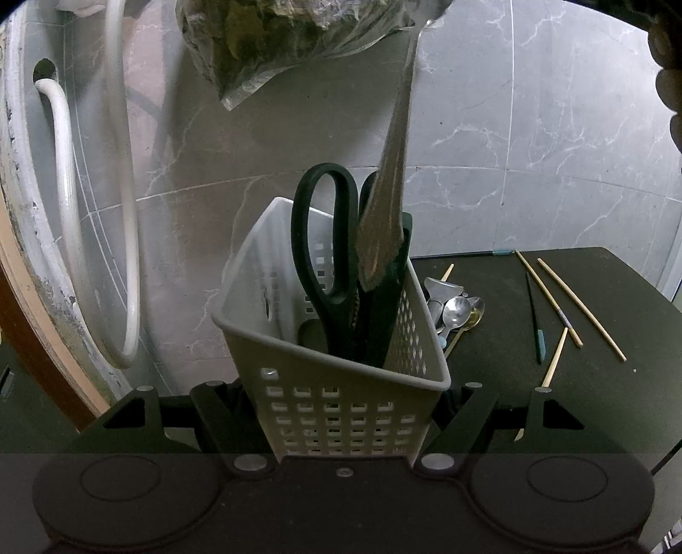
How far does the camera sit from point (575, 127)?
365 millimetres

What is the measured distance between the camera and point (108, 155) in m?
0.301

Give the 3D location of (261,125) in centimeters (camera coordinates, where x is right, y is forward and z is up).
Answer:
(-9.7, 32.9, 19.4)

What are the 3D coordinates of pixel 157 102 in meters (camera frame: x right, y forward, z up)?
(-0.224, 0.283, 0.226)

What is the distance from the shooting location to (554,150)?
38.7 cm

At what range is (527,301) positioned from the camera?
1.209 feet

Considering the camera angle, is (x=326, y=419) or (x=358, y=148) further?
(x=358, y=148)

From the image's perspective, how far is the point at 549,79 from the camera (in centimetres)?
32.0

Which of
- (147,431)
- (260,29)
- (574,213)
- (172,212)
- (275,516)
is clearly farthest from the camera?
(574,213)

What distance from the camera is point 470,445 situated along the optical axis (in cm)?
6.5

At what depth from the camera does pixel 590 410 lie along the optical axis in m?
0.223

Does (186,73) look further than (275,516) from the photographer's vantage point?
Yes

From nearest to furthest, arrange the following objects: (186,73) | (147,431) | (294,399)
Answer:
1. (147,431)
2. (294,399)
3. (186,73)

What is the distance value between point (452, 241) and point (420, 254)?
5.4cm

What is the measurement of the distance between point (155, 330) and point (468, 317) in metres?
0.472

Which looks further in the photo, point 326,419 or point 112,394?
point 112,394

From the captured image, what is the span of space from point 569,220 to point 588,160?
0.121 m

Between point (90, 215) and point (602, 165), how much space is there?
0.845m

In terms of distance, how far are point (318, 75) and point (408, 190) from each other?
190mm

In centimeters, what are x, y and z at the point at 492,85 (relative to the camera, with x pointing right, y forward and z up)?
(19.6, 32.7, 27.6)

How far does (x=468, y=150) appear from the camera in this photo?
379 millimetres

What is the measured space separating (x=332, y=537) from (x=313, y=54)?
285 mm

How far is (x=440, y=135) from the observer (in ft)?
1.196
